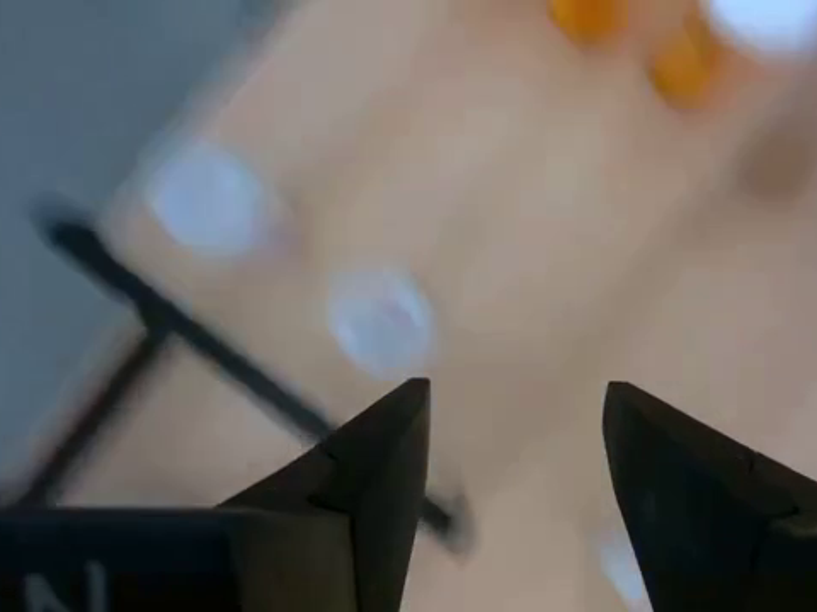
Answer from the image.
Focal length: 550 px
With respect to the gripper tips, the lateral displacement of the white cap at (780, 28) is 9.4 cm to the right.
Looking down the gripper's axis, the fingertips are behind the white cap at (780, 28) by 10.8 cm.
As shown by the wrist cam, the gripper reaches the white cap at (780, 28) in aim by moving up.
